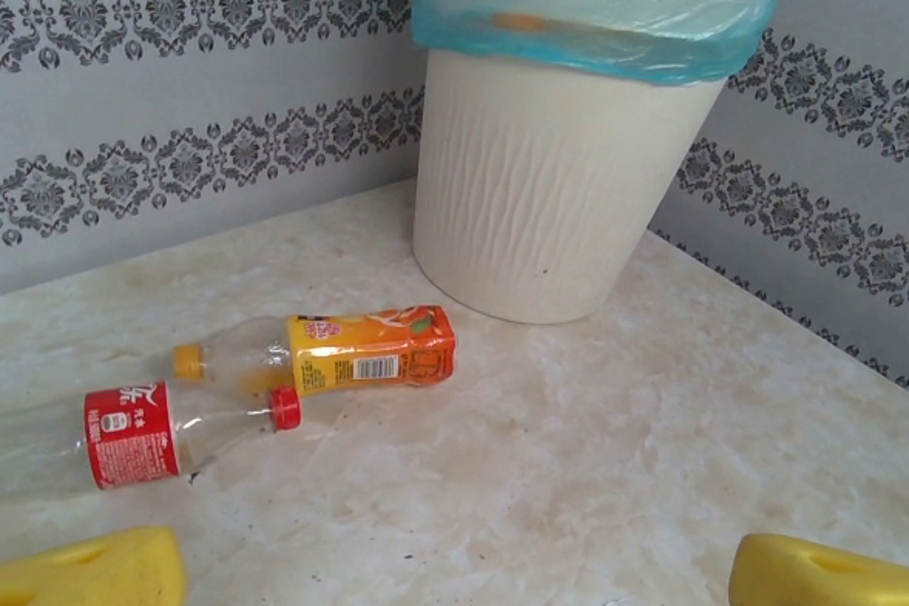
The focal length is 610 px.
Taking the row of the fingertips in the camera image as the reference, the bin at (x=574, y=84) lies above it.
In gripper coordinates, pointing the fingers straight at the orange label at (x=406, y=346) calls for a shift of 0.04 m to the left and 0.13 m down.
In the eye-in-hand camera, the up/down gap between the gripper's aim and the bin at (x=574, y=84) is 0.05 m up.
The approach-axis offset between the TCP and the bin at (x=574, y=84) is 0.38 m.
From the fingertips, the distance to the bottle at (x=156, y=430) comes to 0.32 m.
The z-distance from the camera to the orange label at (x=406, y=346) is 0.45 m.
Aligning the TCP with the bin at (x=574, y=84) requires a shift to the right.
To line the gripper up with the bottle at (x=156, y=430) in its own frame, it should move 0.18 m to the left and 0.14 m down.
